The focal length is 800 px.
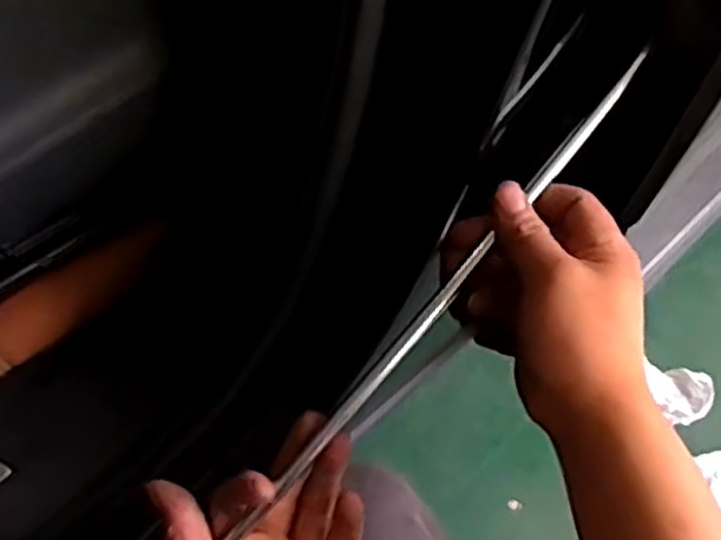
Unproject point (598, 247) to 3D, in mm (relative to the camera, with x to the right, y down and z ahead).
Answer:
(129, -12, 421)

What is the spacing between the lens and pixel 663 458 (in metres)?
0.371

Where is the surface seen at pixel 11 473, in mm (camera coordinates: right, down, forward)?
(-223, 133, 536)

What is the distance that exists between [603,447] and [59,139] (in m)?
0.351

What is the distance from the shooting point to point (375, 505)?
630 mm

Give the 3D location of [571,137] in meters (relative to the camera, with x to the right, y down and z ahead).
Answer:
(0.122, -0.075, 0.452)

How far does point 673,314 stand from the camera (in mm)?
1199

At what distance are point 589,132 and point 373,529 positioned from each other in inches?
13.36

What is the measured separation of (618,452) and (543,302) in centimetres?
8.2

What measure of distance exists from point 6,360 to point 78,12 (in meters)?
0.243

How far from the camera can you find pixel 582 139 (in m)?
0.449

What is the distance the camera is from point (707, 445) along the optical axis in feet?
3.404

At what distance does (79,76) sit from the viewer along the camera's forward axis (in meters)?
0.479

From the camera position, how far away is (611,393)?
0.379 m

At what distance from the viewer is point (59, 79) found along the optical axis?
472 mm

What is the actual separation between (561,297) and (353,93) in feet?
0.498

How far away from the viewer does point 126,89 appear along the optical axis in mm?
503
